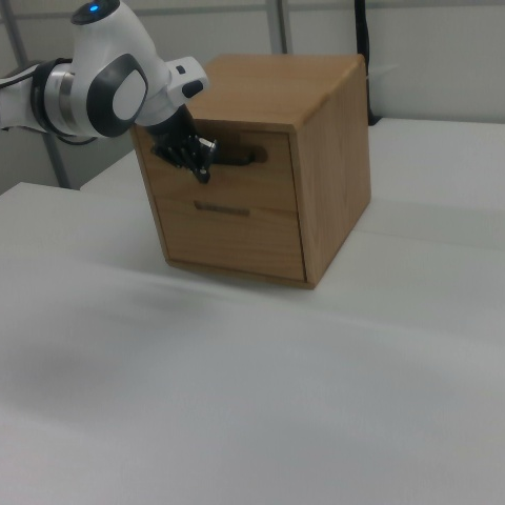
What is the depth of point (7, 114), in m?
0.827
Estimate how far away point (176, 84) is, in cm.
93.1
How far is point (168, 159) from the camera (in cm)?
108.3
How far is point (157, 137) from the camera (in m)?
0.988
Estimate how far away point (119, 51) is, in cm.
83.9
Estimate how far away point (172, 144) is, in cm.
99.9
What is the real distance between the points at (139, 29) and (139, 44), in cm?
2.0
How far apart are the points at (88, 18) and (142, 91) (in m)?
0.111
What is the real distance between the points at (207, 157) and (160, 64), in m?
0.177
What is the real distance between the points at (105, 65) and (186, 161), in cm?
27.4
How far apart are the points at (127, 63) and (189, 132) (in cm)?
18.2
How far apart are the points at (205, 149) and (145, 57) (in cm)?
20.0
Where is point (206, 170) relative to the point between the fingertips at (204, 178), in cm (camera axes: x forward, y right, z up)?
-2.3, 0.6, 1.0
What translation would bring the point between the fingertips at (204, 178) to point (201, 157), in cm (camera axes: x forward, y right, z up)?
-4.5, -0.1, 3.0
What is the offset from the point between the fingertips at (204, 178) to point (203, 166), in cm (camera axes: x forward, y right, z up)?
-5.8, 0.4, 1.3
